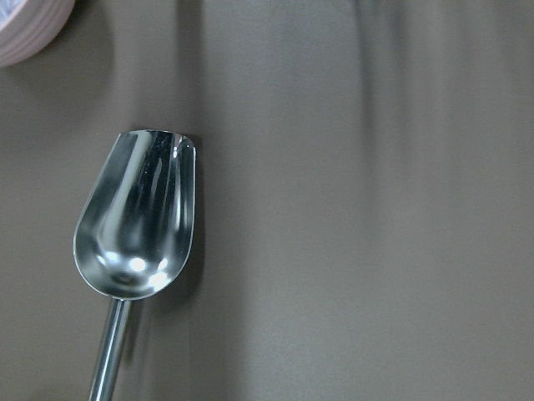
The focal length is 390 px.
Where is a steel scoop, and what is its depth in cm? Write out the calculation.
Location: (138, 217)
Endpoints: (73, 239), (170, 283)
Size in pixels = √((170 − 73)² + (283 − 239)²) = 107 px
Physical size ≈ 7.6 cm
Depth = focal length × physical size / size in pixels = 390 × 7.6 / 107 = 27.7 cm
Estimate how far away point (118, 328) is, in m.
0.270
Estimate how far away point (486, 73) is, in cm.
29.2
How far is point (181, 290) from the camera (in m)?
0.307
